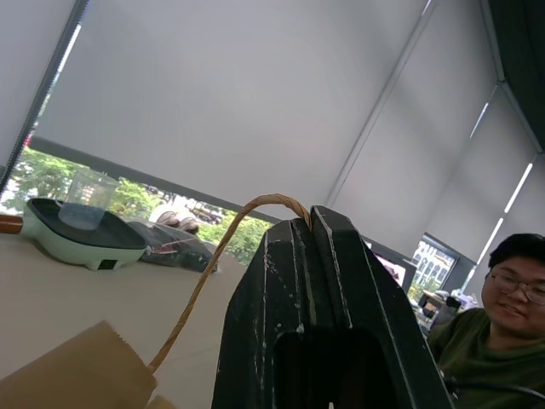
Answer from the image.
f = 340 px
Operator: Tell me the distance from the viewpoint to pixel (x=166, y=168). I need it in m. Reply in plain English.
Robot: Close to 0.987 m.
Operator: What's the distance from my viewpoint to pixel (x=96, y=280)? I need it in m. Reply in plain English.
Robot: Depth: 0.512 m.
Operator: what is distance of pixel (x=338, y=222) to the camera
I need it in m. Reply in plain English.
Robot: I'd say 0.080 m.
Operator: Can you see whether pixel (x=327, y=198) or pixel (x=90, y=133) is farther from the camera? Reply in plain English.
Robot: Pixel (x=327, y=198) is further away.
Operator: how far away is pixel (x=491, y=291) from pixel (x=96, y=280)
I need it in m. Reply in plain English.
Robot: It comes to 0.910 m.
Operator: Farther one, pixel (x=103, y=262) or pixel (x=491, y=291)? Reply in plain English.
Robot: The more distant is pixel (x=491, y=291).
